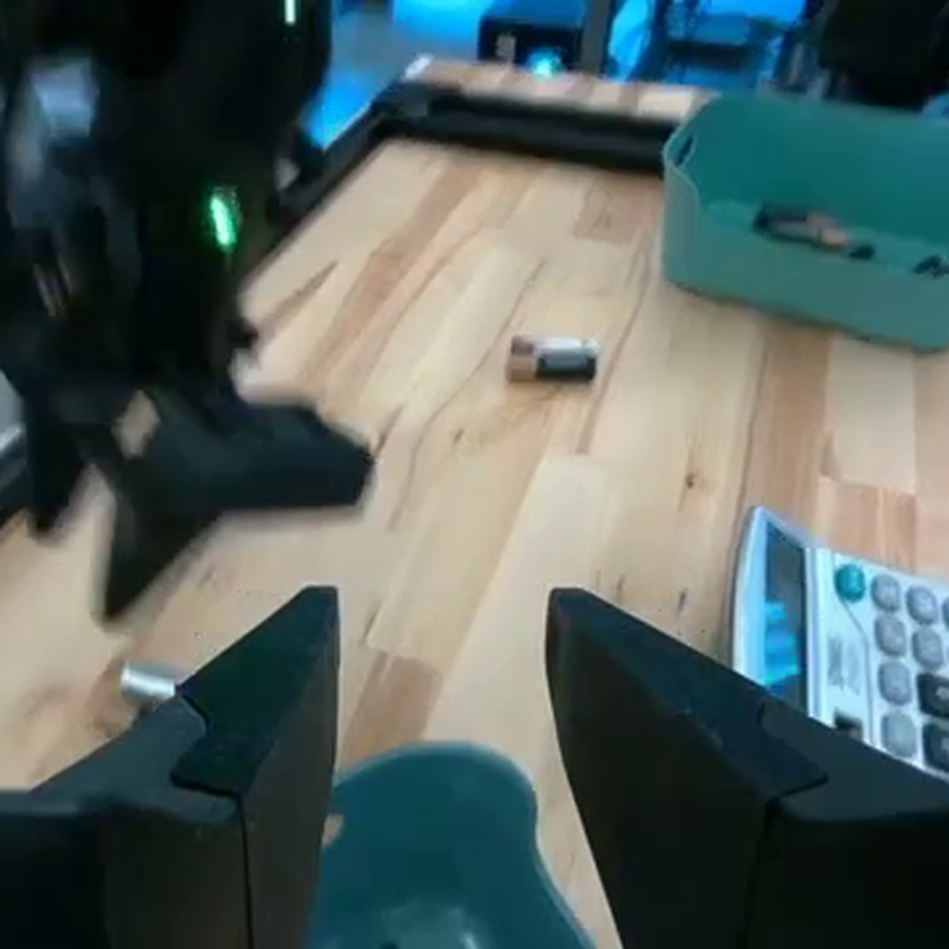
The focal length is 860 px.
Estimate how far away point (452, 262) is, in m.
0.57
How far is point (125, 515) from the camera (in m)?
0.25
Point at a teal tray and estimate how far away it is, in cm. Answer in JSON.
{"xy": [947, 193], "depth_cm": 52.8}
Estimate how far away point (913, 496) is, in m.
0.41
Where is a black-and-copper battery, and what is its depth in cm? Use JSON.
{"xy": [549, 357], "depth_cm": 47.3}
